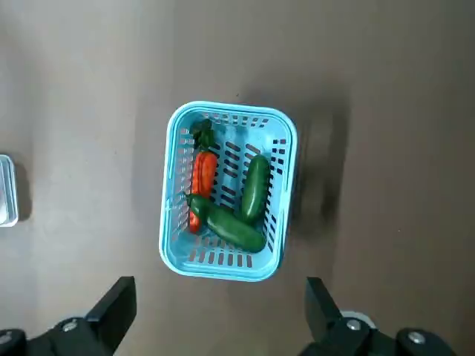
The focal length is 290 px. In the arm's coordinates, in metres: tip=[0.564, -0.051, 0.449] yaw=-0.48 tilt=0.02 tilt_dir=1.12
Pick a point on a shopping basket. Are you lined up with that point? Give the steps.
Shopping basket: pixel (223, 190)
Where the gripper would land: (235, 184)
Offset right in the image ≈ -0.026 m
Offset up in the image ≈ -0.011 m
Image right, in the arm's axes = (cos(yaw), sin(yaw)) = (cos(-0.48), sin(-0.48)) = (0.887, -0.462)
Image up, in the arm's axes = (-sin(yaw), cos(yaw)) = (0.462, 0.887)
Move = offset right × image right + offset up × image up = -0.026 × (0.887, -0.462) + (-0.011) × (0.462, 0.887) = (-0.028, 0.002) m
New position = tip + move = (0.564, -0.051) + (-0.028, 0.002) = (0.536, -0.049) m
Length of the move = √((-0.028)² + 0.002²) = 0.028 m
Lined up (within 0.02 m)? 0.028 ≥ 0.02, so no
